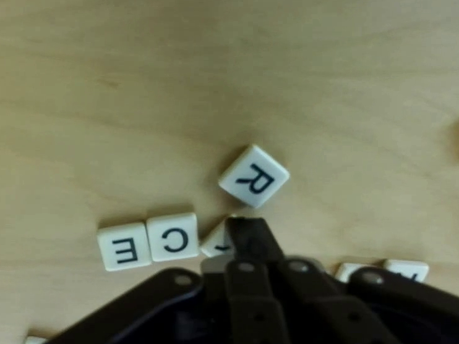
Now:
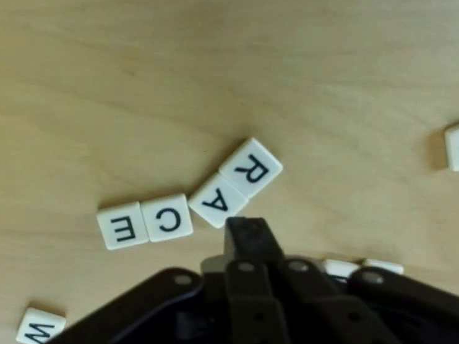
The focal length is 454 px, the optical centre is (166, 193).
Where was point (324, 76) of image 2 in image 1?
[332, 69]
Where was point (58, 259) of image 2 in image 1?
[53, 285]
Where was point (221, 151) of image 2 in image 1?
[220, 162]
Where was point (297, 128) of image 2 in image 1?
[305, 128]
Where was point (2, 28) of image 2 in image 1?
out of view
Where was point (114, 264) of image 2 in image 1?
[115, 286]
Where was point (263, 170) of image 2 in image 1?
[267, 179]
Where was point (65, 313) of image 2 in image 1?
hidden
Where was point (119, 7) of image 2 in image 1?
[91, 11]
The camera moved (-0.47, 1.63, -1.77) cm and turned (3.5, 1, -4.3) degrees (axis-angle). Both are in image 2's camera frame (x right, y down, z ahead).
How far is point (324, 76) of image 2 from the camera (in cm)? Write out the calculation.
In image 1: (332, 69)
Lens distortion: small
Without the rotation = (332, 69) rotated by (-3.5, -1, 4.3) degrees = (328, 111)
Shift in y = 111 - 76 = 35 px
Pixels from centre = 111 - 193 = -82 px
Depth = (focal length * move down - pixels from centre * move ahead) / shift = (454 * 1.63 - (-82) * (-1.77)) / 35 = (740.02 - 145.14) / 35 = 594.88 / 35 = 17.0 cm
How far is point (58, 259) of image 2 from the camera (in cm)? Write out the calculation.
In image 1: (53, 285)
Lens distortion: small
Without the rotation = (53, 285) rotated by (-3.5, -1, 4.3) degrees = (35, 305)
Shift in y = 305 - 259 = 46 px
Pixels from centre = 305 - 193 = 112 px
Depth = (focal length * move down - pixels from centre * move ahead) / shift = (454 * 1.63 - 112 * (-1.77)) / 46 = (740.02 - (-198.24)) / 46 = 938.26 / 46 = 20.4 cm
